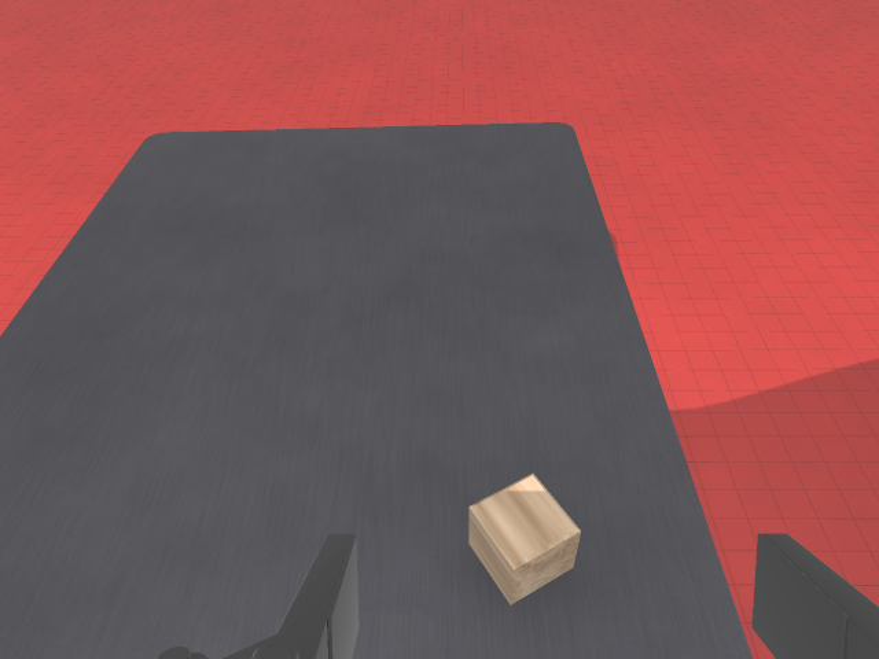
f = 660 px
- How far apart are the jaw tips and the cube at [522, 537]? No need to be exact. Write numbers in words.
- Three centimetres
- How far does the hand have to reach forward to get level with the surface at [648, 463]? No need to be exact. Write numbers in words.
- Seven centimetres
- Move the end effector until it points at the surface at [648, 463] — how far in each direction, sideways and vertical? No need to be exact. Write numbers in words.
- Right: four centimetres and up: zero centimetres
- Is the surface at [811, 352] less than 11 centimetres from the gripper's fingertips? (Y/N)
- N
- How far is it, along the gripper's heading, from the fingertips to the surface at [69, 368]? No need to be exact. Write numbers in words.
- Eleven centimetres
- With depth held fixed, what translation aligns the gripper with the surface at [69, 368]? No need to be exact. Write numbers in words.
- Left: seventeen centimetres and up: two centimetres
